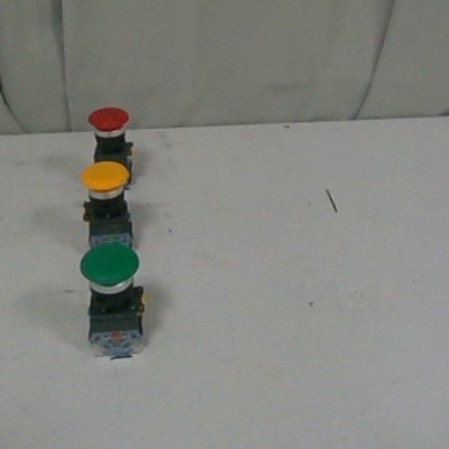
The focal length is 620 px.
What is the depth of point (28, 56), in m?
0.652
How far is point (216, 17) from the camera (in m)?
0.637
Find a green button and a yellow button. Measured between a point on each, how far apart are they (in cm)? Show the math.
Green button: pixel (111, 264), depth ≈ 40.1 cm
Yellow button: pixel (103, 176), depth ≈ 49.2 cm
Offset across the image ≈ 5.8 cm
Depth offset = 49.2 - 40.1 = 9.1 cm
Total distance = √(offset across the image² + depth offset²) = √(5.8² + 9.1²) = 10.8 cm
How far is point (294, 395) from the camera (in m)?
0.402
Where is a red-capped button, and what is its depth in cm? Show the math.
Position in the image: (107, 120)
Opposite edges: (89, 119), (128, 119)
Apparent size = 128 - 89 = 39 px
Physical size ≈ 3.7 cm
Depth = focal length · physical size / apparent size = 620 · 3.7 / 39 = 58.8 cm
